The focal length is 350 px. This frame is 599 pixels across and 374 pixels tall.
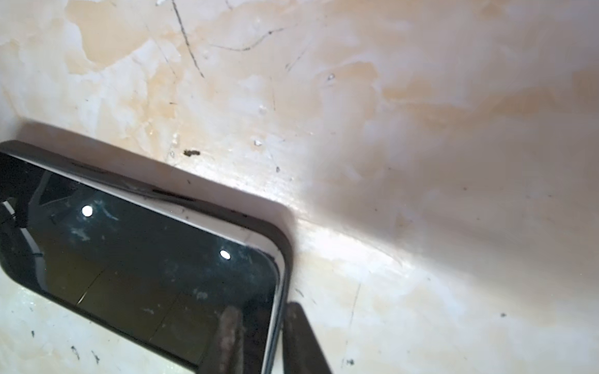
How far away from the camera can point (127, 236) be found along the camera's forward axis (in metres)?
0.145

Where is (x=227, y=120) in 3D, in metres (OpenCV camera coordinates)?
(-0.029, -0.025, 0.132)

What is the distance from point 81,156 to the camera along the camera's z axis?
6.00 inches

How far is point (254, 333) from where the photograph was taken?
146 mm

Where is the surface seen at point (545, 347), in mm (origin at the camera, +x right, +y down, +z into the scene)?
(79, 48, 135)

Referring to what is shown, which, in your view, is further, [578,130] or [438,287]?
[438,287]

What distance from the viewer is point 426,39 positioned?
109 mm

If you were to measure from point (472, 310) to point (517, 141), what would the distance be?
5.7 cm

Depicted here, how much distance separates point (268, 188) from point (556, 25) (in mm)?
102

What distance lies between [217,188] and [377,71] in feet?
0.247

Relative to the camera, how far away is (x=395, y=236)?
13.3 centimetres

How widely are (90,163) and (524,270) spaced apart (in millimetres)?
174

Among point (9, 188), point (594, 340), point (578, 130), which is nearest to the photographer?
point (578, 130)

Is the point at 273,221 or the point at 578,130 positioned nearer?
the point at 578,130

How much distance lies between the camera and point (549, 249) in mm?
124

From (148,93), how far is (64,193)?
0.190 ft

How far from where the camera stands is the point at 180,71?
0.129 m

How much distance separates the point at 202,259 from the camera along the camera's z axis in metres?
0.140

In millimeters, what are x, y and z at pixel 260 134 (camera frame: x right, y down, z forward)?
(-16, -19, 131)

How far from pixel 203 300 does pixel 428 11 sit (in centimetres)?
13.0

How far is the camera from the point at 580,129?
0.111 meters

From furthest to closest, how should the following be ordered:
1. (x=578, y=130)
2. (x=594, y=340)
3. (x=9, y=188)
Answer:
(x=9, y=188) → (x=594, y=340) → (x=578, y=130)

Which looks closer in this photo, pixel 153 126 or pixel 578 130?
pixel 578 130
